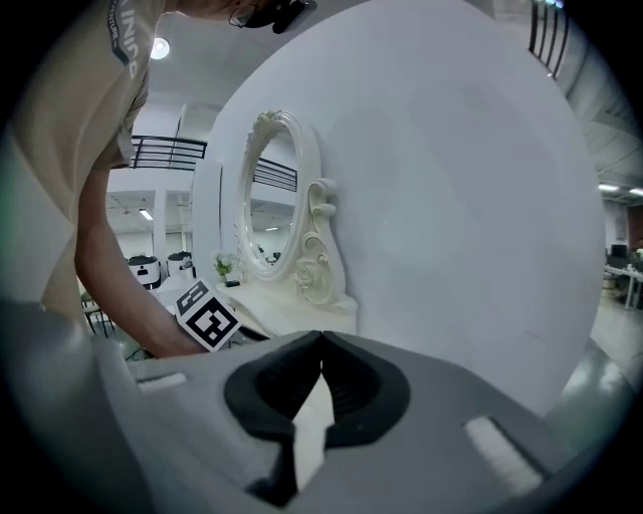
Prompt: From where this photo was taken, how far away is the large white panel at [452, 201]?
Response: 0.210 metres

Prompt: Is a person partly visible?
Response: Yes, on the left side.

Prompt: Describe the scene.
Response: A fisheye view from a gripper shows a white vanity with an ornate oval mirror in front of a large white wall or panel. A person in a beige shirt stands on the left, near a black-and-white square marker. Black railings, ceiling lights and parts of a bright indoor workspace are visible in the background.

Prompt: I'd like the distance from the camera to the spot at [358, 170].
Response: 0.326 metres

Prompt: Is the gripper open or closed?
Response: The gripper's black fingers look closed or nearly closed, with their tips together.

Prompt: Estimate the real-world distance between the large white panel at [452, 201] and the spot at [297, 284].
Response: 0.421 metres

